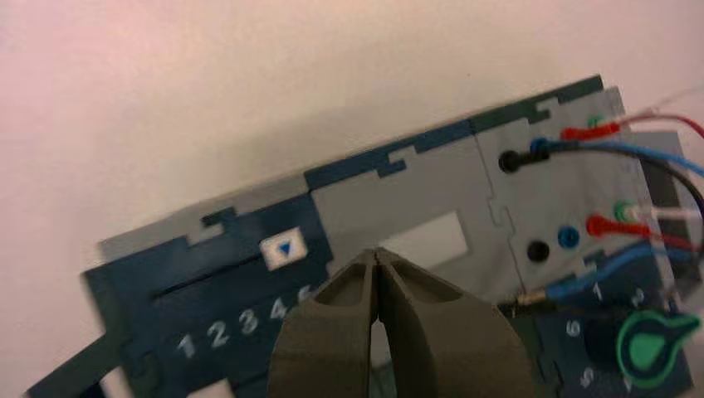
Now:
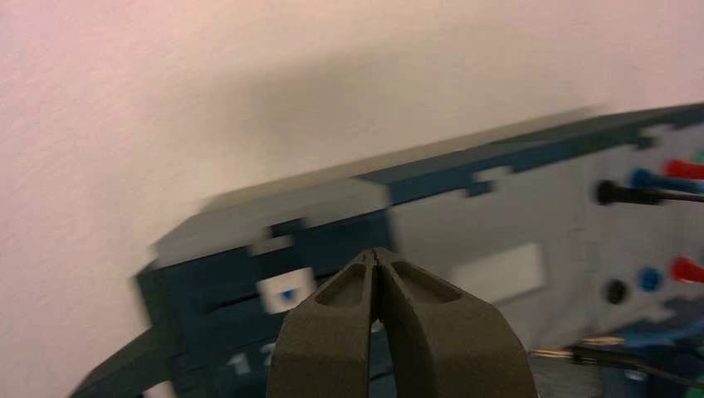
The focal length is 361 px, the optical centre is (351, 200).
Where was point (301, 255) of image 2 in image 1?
[233, 240]
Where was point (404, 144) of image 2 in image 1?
[343, 148]
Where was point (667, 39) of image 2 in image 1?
[570, 34]
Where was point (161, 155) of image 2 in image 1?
[118, 179]
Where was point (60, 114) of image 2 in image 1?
[21, 151]
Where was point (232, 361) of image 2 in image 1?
[181, 345]
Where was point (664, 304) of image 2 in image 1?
[586, 259]
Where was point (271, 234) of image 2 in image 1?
[205, 224]
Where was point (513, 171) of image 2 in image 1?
[423, 149]
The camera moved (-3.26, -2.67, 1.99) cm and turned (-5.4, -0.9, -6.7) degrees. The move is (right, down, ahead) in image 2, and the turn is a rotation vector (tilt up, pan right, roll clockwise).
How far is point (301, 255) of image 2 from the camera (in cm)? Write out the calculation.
Same point in image 1: (233, 240)
Lens distortion: small
Corrected for the turn = (233, 240) rotated by (5.4, 0.9, 6.7) degrees = (238, 192)
Shift in x = 238 − 301 = -63 px
Pixels from centre = 238 − 351 = -113 px
Depth = (focal length × move right − pixels from centre × move ahead) / shift = (361 × (-3.26) − (-113) × 1.99) / (-63) = (-1176.86 − (-224.87)) / (-63) = -951.99 / (-63) = 15.1 cm
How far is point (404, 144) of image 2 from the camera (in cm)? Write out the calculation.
Same point in image 1: (343, 148)
Lens distortion: small
Corrected for the turn = (343, 148) rotated by (5.4, 0.9, 6.7) degrees = (357, 113)
Shift in x = 357 − 404 = -47 px
Pixels from centre = 357 − 351 = 6 px
Depth = (focal length × move right − pixels from centre × move ahead) / shift = (361 × (-3.26) − 6 × 1.99) / (-47) = (-1176.86 − 11.94) / (-47) = -1188.8 / (-47) = 25.3 cm
